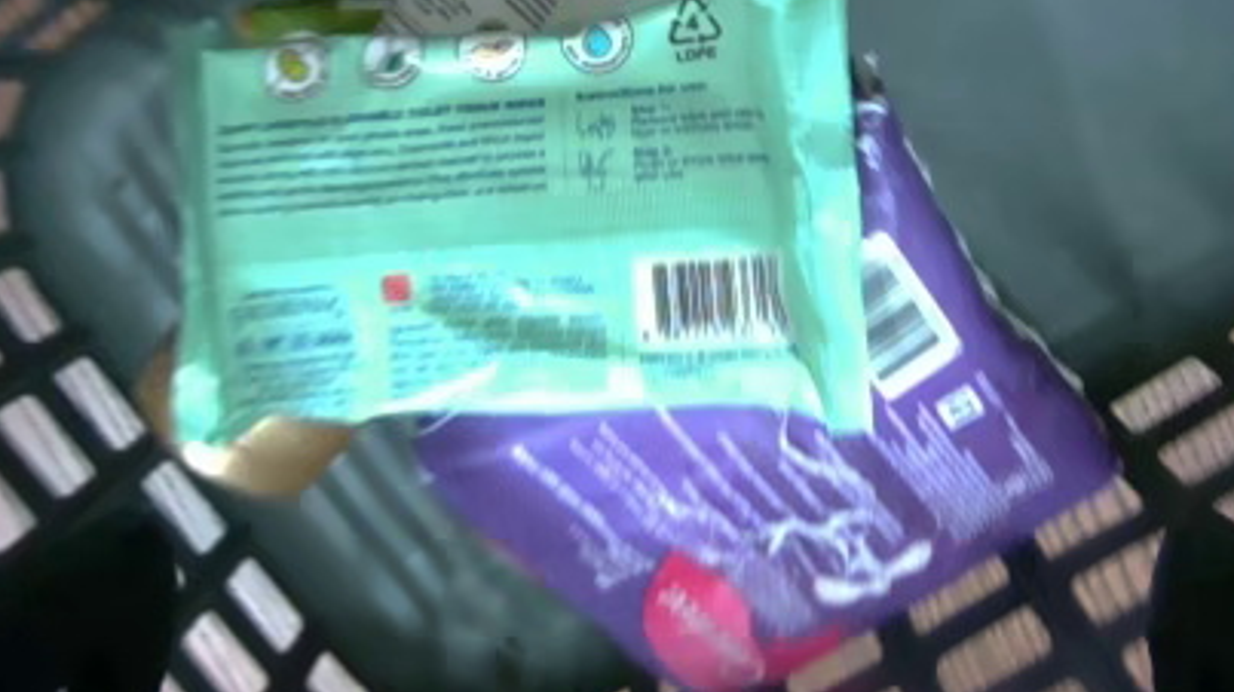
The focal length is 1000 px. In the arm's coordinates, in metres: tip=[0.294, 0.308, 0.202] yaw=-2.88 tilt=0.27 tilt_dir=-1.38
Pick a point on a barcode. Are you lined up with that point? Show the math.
Barcode: at (708, 298)
Going straight down, the gripper lands at: (633, 317)
Gap right in the image ≈ 0.013 m
Gap up in the image ≈ 0.004 m
Image right, in the arm's axes = (cos(yaw), sin(yaw)) = (cos(-2.88), sin(-2.88)) = (-0.966, -0.259)
Image up, in the arm's axes = (-sin(yaw), cos(yaw)) = (0.259, -0.966)
Move = gap right × image right + gap up × image up = 0.013 × (-0.966, -0.259) + 0.004 × (0.259, -0.966) = (-0.012, -0.007) m
Goal = tip + move = (0.294, 0.308) + (-0.012, -0.007) = (0.282, 0.301) m
Distance to move = √((-0.012)² + (-0.007)²) = 0.014 m
Lined up (within 0.02 m)? 0.014 < 0.02, so yes
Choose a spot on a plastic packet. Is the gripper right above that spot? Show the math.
Plastic packet: at (515, 221)
Going straight down, the gripper lands at: (633, 317)
Gap right in the image ≈ -0.020 m
Gap up in the image ≈ 0.017 m
Image right, in the arm's axes = (cos(yaw), sin(yaw)) = (cos(-2.88), sin(-2.88)) = (-0.966, -0.259)
Image up, in the arm's axes = (-sin(yaw), cos(yaw)) = (0.259, -0.966)
Move = gap right × image right + gap up × image up = -0.020 × (-0.966, -0.259) + 0.017 × (0.259, -0.966) = (0.024, -0.011) m
Goal = tip + move = (0.294, 0.308) + (0.024, -0.011) = (0.318, 0.297) m
Distance to move = √(0.024² + (-0.011)²) = 0.026 m
Lined up (within 0.02 m)? 0.026 ≥ 0.02, so no
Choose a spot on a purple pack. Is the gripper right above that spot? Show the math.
Purple pack: at (742, 534)
Going straight down, the gripper lands at: (633, 317)
Gap right in the image ≈ 0.026 m
Gap up in the image ≈ -0.059 m
Image right, in the arm's axes = (cos(yaw), sin(yaw)) = (cos(-2.88), sin(-2.88)) = (-0.966, -0.259)
Image up, in the arm's axes = (-sin(yaw), cos(yaw)) = (0.259, -0.966)
Move = gap right × image right + gap up × image up = 0.026 × (-0.966, -0.259) + (-0.059) × (0.259, -0.966) = (-0.040, 0.050) m
Goal = tip + move = (0.294, 0.308) + (-0.040, 0.050) = (0.254, 0.358) m
Distance to move = √((-0.040)² + 0.050²) = 0.064 m
Lined up (within 0.02 m)? 0.064 ≥ 0.02, so no
